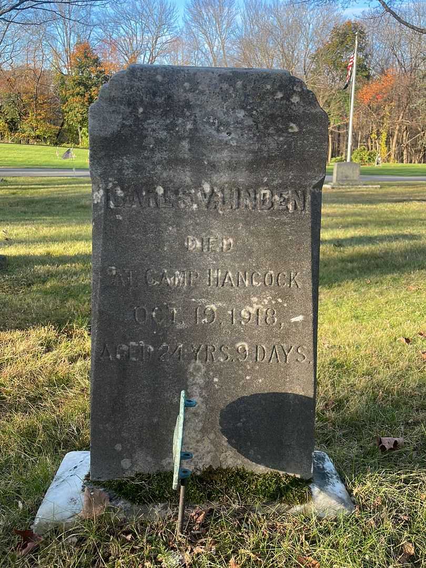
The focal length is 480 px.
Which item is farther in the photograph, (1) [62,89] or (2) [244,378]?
(1) [62,89]

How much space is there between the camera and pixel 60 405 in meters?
3.21

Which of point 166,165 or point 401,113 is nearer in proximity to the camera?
point 166,165

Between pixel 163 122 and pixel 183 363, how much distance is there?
3.66 feet

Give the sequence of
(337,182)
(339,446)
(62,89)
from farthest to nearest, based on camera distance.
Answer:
(62,89), (337,182), (339,446)

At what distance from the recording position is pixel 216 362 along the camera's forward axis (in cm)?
234

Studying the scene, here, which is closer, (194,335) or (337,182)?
(194,335)

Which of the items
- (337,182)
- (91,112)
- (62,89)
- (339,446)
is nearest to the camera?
(91,112)

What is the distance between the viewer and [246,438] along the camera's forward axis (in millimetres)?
2418

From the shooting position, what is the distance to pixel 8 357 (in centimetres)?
375

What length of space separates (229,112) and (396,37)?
54586 millimetres

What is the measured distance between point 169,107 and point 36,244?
6.17 metres

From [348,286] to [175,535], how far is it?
434 centimetres

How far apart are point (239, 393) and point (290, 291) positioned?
22.3 inches

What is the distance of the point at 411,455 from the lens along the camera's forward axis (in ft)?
9.11

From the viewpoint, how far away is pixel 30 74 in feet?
140

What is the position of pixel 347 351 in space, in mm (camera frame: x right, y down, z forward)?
(1133, 563, 4047)

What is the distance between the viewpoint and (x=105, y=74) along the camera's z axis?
42.9 metres

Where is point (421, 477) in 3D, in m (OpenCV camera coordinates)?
(1.11, 1.03, 2.56)

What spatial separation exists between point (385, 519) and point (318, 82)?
149 ft

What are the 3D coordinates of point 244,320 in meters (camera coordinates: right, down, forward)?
(0.15, 0.17, 2.30)

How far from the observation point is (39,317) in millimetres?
4645

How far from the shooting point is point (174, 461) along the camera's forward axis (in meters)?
1.97
